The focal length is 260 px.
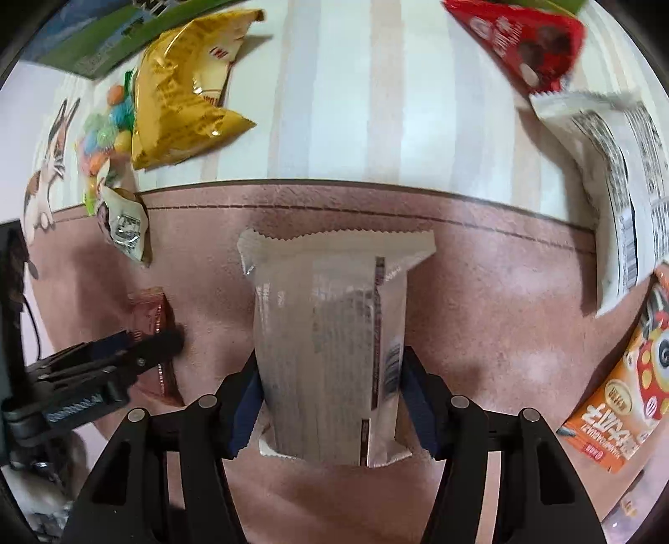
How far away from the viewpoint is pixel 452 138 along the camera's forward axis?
81mm

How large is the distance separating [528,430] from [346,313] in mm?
77

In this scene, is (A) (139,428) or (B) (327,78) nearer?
(A) (139,428)

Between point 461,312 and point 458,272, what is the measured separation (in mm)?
18

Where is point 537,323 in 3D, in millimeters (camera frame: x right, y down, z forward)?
(95, 18, 89)

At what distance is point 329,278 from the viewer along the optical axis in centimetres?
9.1

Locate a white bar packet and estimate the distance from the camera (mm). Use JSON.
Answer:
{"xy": [330, 334], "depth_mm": 93}

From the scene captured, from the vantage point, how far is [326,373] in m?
0.095

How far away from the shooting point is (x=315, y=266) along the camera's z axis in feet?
0.302

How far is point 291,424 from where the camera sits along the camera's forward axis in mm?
99

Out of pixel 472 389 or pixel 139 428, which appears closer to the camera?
pixel 139 428

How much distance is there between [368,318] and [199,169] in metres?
0.114

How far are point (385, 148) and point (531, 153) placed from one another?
0.209 ft

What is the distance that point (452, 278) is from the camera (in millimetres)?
98

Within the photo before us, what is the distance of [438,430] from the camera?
0.065 metres

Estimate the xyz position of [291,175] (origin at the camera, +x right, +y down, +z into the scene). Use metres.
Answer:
(-0.017, -0.047, 0.104)

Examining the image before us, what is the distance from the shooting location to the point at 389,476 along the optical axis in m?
0.138
